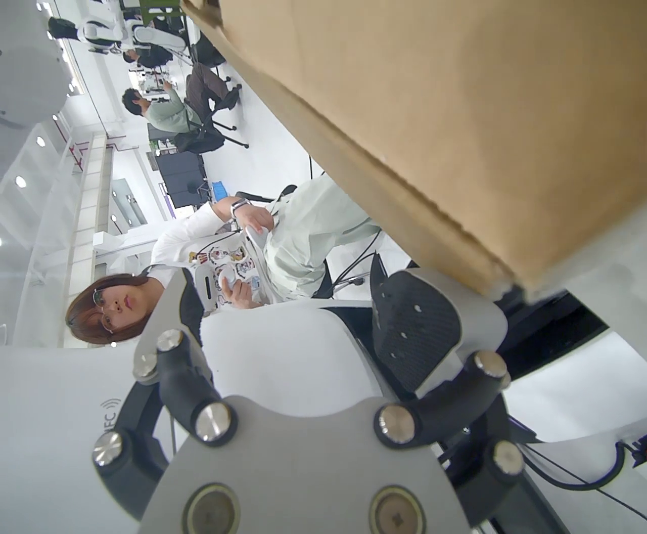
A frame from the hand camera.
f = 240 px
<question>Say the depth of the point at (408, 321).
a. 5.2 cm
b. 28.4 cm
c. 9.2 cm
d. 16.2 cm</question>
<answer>c.</answer>
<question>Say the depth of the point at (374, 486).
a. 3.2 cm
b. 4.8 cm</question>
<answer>b.</answer>
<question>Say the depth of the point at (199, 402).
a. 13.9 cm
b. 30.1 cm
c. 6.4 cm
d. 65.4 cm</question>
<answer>c.</answer>
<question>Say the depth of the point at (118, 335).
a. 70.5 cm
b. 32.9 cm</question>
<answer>a.</answer>
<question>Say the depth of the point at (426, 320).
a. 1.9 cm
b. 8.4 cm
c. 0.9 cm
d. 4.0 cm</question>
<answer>b.</answer>
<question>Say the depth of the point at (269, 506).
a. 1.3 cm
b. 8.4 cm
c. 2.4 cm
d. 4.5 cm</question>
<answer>d.</answer>
